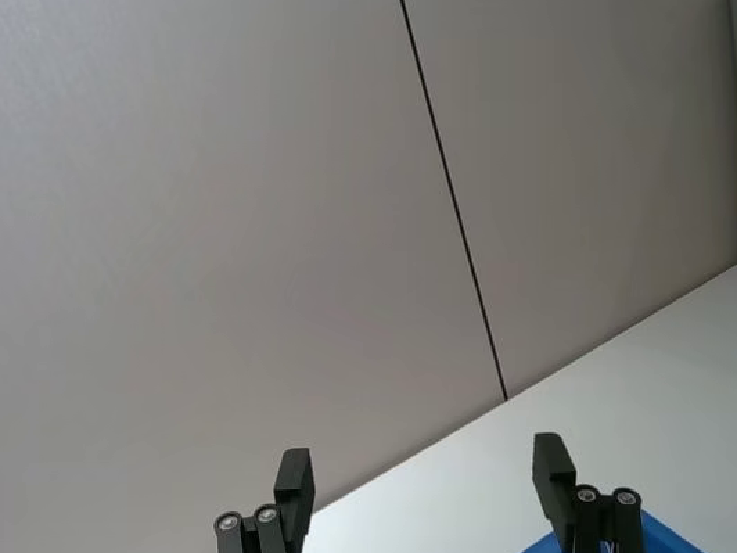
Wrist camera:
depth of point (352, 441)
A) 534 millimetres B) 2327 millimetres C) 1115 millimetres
A) 534 millimetres

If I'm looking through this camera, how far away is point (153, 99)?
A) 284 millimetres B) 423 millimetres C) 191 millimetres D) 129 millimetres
B) 423 millimetres

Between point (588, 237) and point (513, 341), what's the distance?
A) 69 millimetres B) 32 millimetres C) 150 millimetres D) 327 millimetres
C) 150 millimetres

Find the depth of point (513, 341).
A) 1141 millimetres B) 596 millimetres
B) 596 millimetres

